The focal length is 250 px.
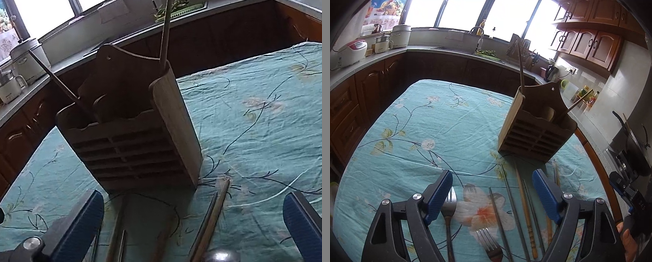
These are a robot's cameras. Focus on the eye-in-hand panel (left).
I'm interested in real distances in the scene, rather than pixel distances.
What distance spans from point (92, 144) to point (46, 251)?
8.51 inches

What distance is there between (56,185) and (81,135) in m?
0.19

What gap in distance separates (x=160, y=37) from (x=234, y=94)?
2.861 ft

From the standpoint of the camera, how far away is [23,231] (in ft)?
1.10

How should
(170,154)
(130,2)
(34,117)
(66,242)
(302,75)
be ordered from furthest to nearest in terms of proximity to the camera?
(130,2), (34,117), (302,75), (170,154), (66,242)

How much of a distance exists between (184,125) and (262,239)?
148 mm

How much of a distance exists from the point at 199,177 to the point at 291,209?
200 millimetres

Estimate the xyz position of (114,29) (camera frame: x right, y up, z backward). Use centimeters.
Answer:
(-35.7, 74.4, -170.3)

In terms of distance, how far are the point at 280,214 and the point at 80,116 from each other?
0.830 feet

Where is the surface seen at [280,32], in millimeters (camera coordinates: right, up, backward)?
(567, 478, -1019)

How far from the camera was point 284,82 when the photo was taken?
14.83 inches

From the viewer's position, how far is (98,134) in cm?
26.6

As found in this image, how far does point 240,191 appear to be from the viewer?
24.7 cm

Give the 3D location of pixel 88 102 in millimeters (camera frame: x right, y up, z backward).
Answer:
(-94, 36, -311)

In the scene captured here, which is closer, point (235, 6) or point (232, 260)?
point (232, 260)

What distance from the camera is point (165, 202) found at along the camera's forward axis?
0.914 feet

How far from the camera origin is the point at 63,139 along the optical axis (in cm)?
57.7

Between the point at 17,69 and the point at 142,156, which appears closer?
the point at 142,156

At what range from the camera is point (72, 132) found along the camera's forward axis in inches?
11.00

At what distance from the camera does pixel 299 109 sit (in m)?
0.31

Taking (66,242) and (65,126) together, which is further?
(65,126)

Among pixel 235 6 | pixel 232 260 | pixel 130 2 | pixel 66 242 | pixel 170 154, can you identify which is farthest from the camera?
pixel 130 2

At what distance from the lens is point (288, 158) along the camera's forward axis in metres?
0.25
